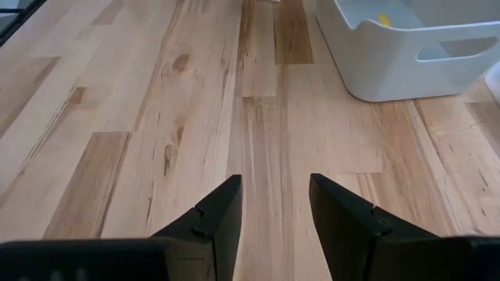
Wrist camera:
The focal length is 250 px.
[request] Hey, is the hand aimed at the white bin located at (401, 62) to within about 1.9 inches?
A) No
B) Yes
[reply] A) No
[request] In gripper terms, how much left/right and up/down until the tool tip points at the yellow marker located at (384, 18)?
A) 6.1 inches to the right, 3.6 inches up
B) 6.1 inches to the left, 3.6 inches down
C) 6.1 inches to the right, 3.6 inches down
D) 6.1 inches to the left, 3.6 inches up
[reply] A) 6.1 inches to the right, 3.6 inches up
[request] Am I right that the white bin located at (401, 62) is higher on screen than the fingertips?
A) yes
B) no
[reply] A) yes
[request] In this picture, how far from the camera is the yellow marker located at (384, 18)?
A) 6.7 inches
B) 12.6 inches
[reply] B) 12.6 inches
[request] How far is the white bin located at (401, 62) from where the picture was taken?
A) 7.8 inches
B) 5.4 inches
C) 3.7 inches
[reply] A) 7.8 inches
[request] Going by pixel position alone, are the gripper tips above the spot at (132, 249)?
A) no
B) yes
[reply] B) yes
